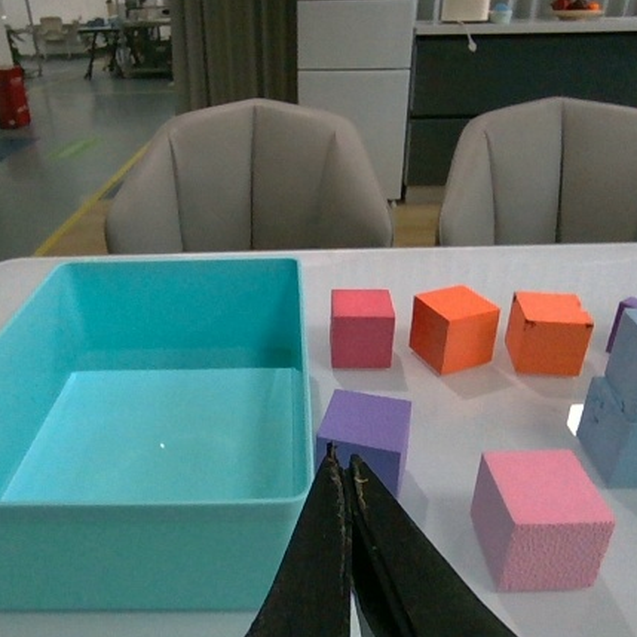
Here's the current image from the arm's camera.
More than 0.06 m wide: is that true of the block located at (542, 520)? Reply YES or NO.

YES

the purple cube located at (367, 423) or the block located at (542, 520) nearer to camera

the block

